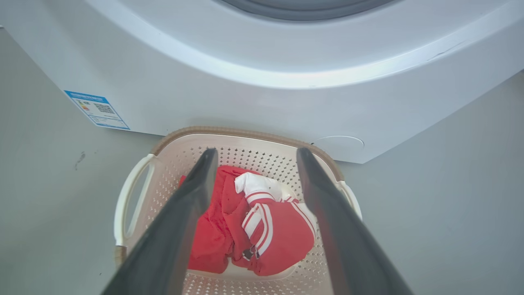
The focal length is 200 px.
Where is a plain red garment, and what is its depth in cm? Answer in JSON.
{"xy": [221, 241], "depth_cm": 30.2}
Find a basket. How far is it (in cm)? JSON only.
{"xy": [257, 152], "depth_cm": 36.6}
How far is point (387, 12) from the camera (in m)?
0.199
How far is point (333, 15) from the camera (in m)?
0.204
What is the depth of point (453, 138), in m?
0.631
